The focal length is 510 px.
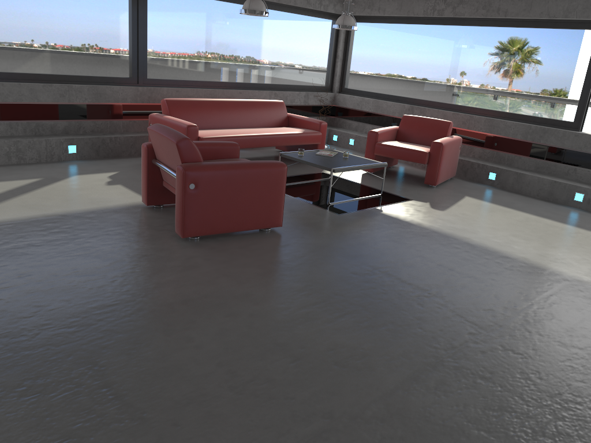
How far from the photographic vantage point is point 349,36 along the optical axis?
1012 centimetres

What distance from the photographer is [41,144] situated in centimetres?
660

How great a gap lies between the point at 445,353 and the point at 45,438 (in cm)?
219

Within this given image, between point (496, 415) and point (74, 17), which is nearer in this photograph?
point (496, 415)

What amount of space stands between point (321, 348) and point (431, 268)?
1740mm

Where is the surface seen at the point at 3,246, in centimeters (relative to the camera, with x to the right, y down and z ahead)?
(-229, 20, 401)

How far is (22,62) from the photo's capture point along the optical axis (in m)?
6.60

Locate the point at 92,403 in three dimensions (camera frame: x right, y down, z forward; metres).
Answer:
(-0.95, 0.85, 2.40)

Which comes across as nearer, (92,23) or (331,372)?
(331,372)

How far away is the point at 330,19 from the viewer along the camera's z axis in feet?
32.5

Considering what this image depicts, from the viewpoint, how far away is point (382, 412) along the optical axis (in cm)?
253

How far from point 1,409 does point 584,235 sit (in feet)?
19.1

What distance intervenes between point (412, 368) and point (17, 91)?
608cm

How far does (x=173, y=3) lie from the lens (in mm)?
7737

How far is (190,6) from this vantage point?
26.0 feet

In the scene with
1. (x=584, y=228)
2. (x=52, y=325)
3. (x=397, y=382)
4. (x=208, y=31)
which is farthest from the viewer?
(x=208, y=31)

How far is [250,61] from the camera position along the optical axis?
29.5 ft

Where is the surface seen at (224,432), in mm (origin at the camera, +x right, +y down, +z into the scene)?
(-320, 949, 2295)

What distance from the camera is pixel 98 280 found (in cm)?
361

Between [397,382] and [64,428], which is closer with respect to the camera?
[64,428]

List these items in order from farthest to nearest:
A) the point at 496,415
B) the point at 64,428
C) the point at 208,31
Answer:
the point at 208,31, the point at 496,415, the point at 64,428

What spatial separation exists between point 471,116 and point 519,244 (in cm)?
370

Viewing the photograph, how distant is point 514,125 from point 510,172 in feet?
2.64
